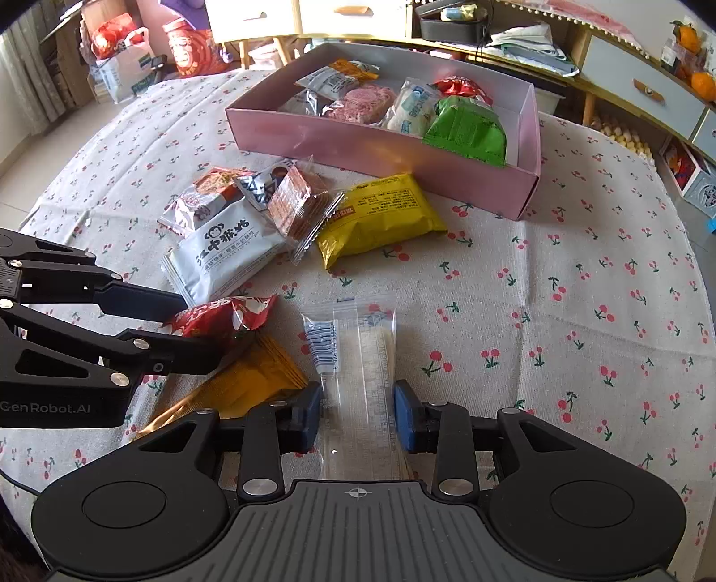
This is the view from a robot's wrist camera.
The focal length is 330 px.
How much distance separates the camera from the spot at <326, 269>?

~19.5 centimeters

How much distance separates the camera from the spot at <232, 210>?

~20.5 centimeters

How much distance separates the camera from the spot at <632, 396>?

~15.2 centimeters

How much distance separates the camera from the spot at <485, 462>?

~13.6 centimeters

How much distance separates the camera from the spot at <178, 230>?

~21.6 centimeters

